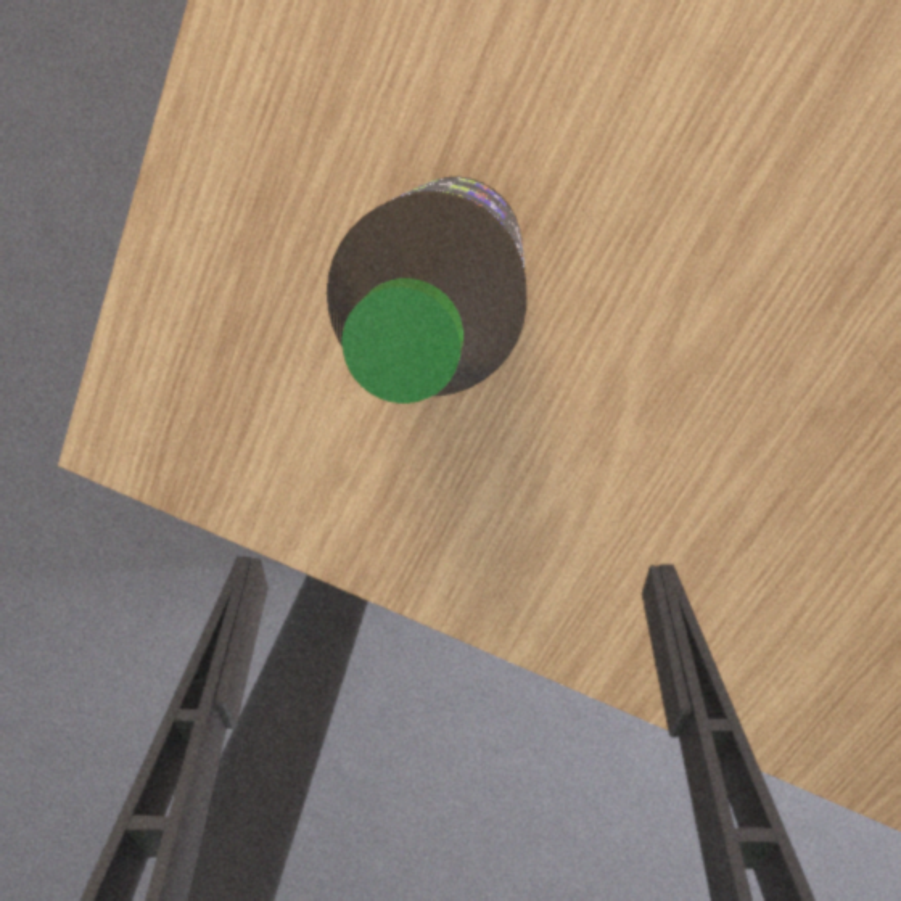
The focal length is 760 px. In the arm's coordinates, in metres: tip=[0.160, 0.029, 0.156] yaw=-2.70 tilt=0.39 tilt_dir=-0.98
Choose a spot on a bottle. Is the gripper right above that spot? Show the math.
Bottle: pixel (414, 316)
Where the gripper would land: (481, 374)
Offset right in the image ≈ -0.016 m
Offset up in the image ≈ 0.030 m
Image right, in the arm's axes = (cos(yaw), sin(yaw)) = (cos(-2.70), sin(-2.70)) = (-0.904, -0.427)
Image up, in the arm's axes = (-sin(yaw), cos(yaw)) = (0.427, -0.904)
Move = offset right × image right + offset up × image up = -0.016 × (-0.904, -0.427) + 0.030 × (0.427, -0.904) = (0.027, -0.020) m
New position = tip + move = (0.160, 0.029) + (0.027, -0.020) = (0.187, 0.009) m
Length of the move = √(0.027² + (-0.020)²) = 0.034 m
Lined up (within 0.02 m)? 0.034 ≥ 0.02, so no
